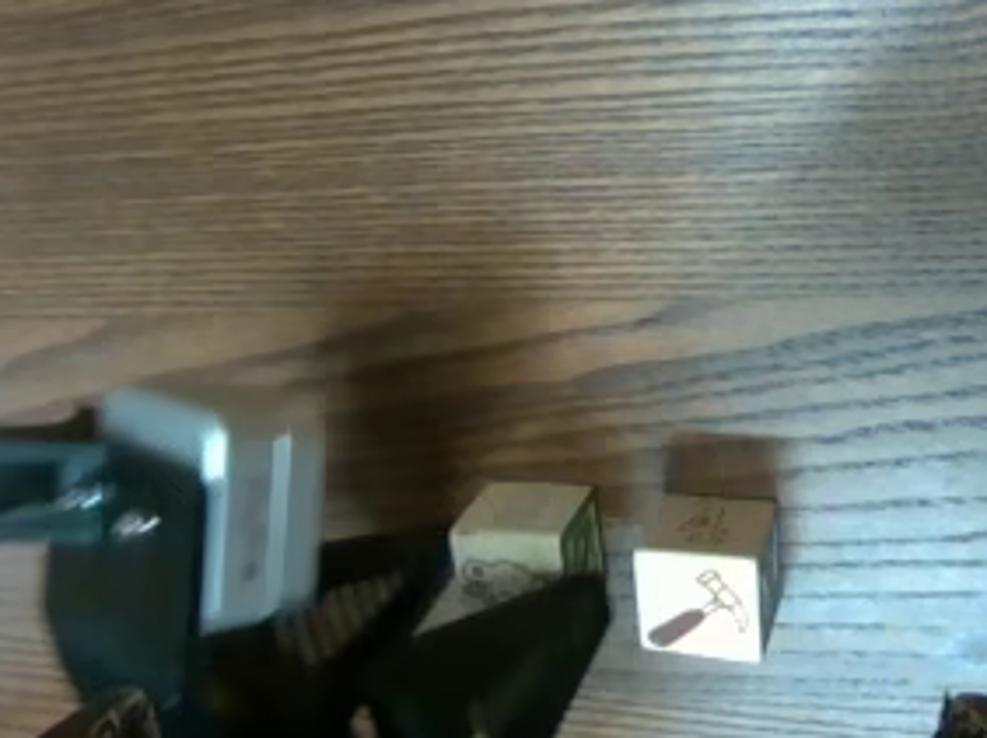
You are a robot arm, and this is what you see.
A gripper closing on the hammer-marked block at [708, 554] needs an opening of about 3.4cm.
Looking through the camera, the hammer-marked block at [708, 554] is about 26.8cm away.
